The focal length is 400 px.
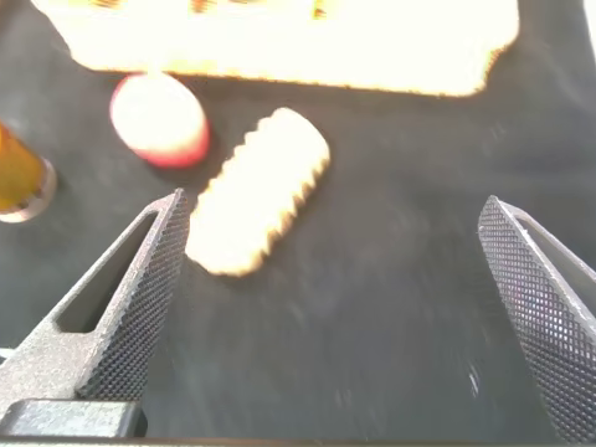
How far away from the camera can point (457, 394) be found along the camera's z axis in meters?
0.280

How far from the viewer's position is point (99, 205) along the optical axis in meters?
0.343

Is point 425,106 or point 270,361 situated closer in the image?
point 270,361

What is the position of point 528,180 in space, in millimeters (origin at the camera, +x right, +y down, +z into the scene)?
(196, -36, 338)

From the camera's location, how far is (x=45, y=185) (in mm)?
340

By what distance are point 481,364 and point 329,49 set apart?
27.4cm

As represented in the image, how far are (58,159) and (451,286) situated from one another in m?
0.351

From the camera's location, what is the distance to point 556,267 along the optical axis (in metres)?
0.095

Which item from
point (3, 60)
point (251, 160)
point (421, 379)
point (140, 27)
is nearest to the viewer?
point (421, 379)

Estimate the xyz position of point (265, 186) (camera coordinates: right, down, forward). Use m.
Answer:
(-0.024, -0.027, 0.303)

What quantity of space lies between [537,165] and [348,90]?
0.586ft

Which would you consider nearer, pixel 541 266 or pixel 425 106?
pixel 541 266

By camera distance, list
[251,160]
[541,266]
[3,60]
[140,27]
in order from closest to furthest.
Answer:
1. [541,266]
2. [251,160]
3. [140,27]
4. [3,60]

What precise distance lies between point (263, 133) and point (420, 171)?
13.6cm

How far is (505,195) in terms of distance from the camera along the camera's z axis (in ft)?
1.096

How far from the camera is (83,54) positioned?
1.242ft

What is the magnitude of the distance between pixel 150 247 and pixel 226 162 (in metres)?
0.264

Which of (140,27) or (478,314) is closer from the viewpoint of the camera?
(478,314)

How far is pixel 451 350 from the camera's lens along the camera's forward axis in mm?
291

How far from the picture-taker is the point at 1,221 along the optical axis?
1.118 feet

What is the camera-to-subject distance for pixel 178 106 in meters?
0.312

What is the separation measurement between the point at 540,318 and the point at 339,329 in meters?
0.216

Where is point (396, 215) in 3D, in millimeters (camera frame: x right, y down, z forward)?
(81, -7, 331)
